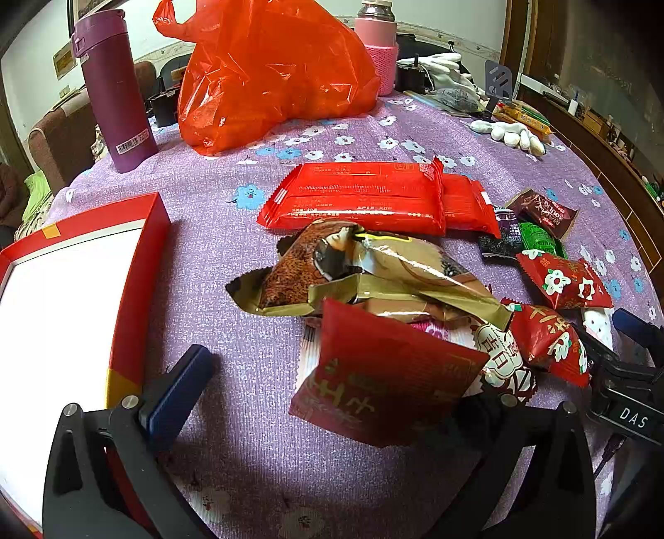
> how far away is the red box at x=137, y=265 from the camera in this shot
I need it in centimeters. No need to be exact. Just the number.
11
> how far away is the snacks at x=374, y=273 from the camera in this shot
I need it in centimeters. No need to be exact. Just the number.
9
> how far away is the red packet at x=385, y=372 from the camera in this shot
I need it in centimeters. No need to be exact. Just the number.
6
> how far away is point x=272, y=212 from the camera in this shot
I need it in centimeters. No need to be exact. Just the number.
15
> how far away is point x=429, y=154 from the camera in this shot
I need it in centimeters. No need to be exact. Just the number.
22
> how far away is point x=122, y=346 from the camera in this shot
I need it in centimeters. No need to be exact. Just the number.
9
